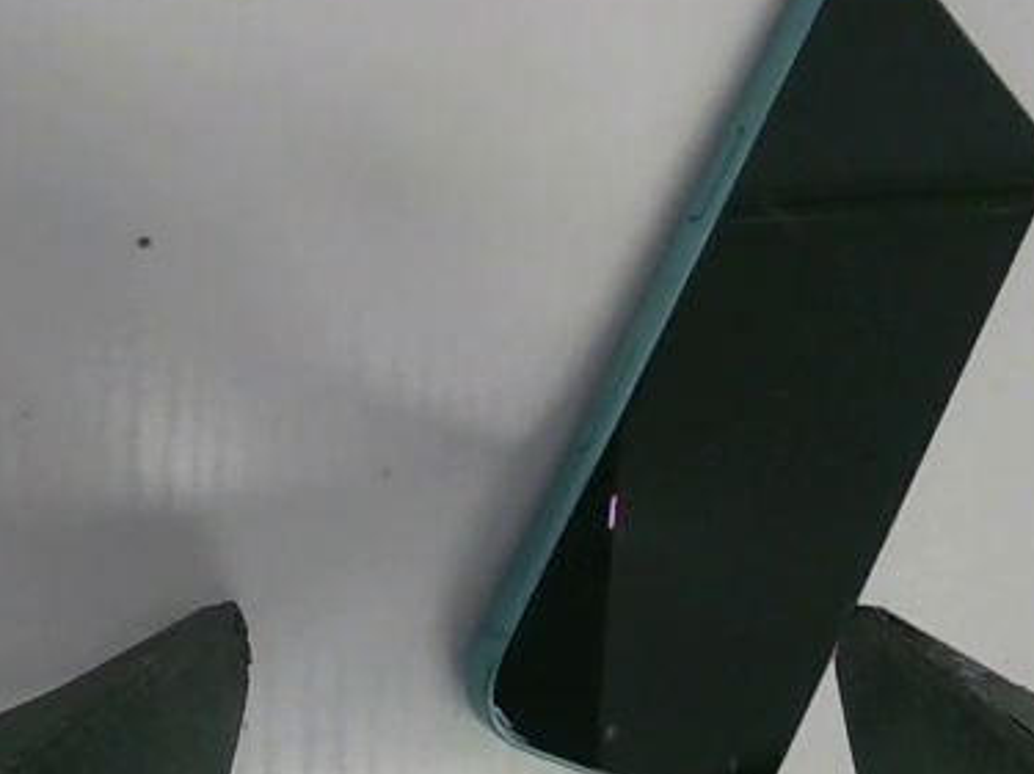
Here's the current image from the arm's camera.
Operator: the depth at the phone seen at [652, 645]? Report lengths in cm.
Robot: about 18cm
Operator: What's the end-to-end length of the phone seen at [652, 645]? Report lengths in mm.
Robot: about 146mm
